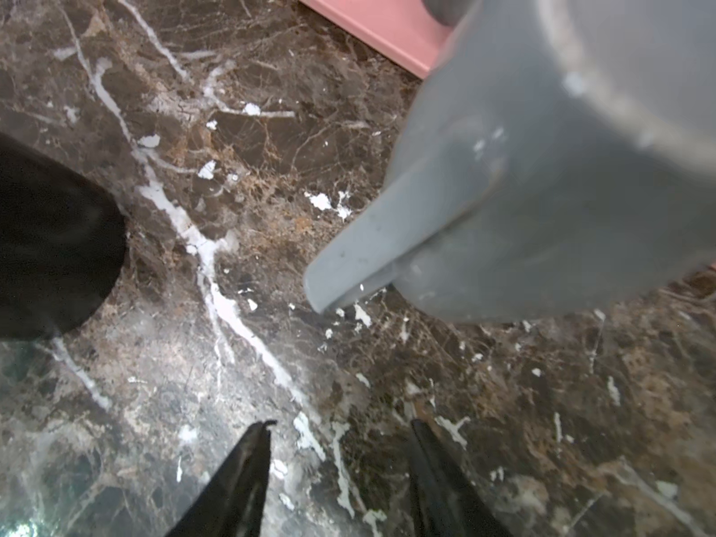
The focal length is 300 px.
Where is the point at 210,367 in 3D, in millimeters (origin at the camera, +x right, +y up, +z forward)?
(-68, -43, 135)

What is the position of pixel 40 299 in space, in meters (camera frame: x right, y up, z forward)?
(-0.133, -0.012, 0.117)

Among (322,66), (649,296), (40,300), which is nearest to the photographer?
(40,300)

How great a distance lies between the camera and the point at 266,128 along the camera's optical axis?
6.15 inches

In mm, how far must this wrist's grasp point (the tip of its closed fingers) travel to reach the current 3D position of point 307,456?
44

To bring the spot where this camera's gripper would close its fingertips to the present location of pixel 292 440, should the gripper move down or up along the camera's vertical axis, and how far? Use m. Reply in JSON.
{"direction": "down", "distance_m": 0.020}

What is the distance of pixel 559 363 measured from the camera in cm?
13.3

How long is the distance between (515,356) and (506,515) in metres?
0.06

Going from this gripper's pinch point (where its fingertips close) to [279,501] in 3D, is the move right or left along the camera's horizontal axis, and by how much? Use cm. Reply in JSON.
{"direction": "left", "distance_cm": 2.6}

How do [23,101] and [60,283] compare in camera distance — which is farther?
[23,101]

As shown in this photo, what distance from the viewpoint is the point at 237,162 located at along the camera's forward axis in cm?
15.3

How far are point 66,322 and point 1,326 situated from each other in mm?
22

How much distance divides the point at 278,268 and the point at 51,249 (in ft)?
0.30

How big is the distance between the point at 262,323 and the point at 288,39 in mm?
148

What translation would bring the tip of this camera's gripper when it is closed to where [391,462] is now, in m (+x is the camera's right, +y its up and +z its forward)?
(0.021, -0.026, 0.032)

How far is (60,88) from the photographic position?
0.16 metres

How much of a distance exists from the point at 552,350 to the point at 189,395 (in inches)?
6.35

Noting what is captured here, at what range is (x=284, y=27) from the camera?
0.17 meters

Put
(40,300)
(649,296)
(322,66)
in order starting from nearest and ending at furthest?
1. (40,300)
2. (649,296)
3. (322,66)

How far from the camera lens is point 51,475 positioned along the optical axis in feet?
0.42

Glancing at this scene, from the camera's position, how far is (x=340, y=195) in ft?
0.49

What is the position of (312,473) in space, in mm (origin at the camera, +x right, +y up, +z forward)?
(-20, -81, 126)

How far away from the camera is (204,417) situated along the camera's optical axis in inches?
5.15

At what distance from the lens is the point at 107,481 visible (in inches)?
4.98

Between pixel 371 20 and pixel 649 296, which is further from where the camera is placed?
pixel 371 20

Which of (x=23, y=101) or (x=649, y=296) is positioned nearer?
(x=649, y=296)

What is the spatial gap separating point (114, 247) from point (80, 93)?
0.321 feet
